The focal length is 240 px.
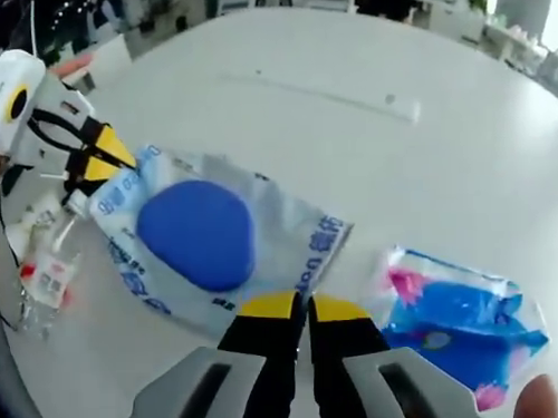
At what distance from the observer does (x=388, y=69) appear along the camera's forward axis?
30.4 centimetres

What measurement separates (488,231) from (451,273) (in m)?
0.06

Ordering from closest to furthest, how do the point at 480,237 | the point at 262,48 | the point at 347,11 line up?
the point at 480,237 < the point at 262,48 < the point at 347,11

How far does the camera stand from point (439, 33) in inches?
61.97

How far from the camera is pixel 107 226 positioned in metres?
0.17

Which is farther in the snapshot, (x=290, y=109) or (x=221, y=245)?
(x=290, y=109)

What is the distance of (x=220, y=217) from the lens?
16.8 cm

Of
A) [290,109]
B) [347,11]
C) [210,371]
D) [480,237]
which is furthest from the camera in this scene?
[347,11]

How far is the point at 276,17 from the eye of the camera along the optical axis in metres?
0.57

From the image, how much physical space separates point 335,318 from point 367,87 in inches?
11.60

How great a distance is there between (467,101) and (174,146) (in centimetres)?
41.5

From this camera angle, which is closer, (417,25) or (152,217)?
(152,217)

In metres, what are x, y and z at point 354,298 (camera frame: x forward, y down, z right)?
(0.141, 0.059, 0.048)

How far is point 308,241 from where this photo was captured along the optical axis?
0.497 ft

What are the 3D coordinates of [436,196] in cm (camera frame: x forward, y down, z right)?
(17.2, -0.8, 13.6)

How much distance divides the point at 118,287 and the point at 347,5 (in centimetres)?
239.4

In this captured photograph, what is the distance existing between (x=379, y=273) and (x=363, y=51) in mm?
405

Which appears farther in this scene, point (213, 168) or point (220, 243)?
point (213, 168)

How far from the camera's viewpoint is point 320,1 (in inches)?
60.44

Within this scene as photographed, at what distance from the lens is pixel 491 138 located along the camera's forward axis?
0.20m

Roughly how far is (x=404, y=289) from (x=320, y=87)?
26.0 centimetres

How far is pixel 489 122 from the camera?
0.730ft

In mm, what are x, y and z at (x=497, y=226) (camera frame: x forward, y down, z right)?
(146, 22, 195)
